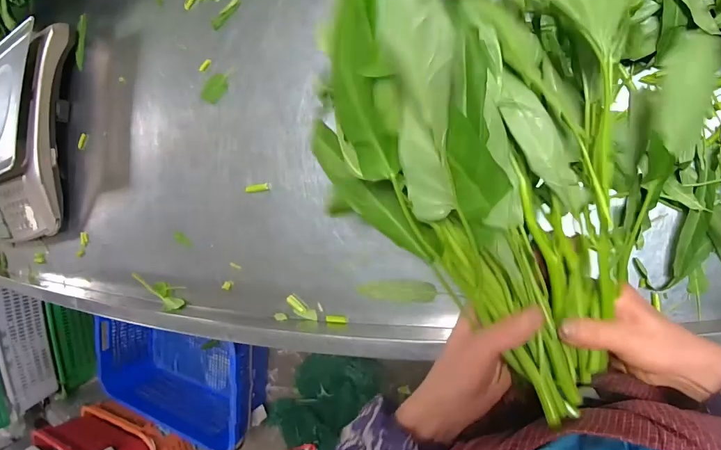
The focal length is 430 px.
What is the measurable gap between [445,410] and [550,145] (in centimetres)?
19.1

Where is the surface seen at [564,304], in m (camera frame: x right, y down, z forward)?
(0.134, 0.054, 0.260)

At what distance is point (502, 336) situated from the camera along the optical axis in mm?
258

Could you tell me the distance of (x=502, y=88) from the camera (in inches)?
9.25

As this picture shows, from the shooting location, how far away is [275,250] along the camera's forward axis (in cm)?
48.0

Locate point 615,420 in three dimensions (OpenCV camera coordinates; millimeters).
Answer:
(160, 131, 223)

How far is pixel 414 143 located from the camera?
0.212 metres

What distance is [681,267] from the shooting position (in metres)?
0.345

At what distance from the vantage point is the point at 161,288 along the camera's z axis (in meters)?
0.521

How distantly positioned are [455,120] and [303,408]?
4.140 ft

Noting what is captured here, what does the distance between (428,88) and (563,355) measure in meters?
0.192

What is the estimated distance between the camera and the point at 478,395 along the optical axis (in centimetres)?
27.4

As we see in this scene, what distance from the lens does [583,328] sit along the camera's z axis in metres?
0.245

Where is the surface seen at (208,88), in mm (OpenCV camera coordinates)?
(-195, -165, 495)

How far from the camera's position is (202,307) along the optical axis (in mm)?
507
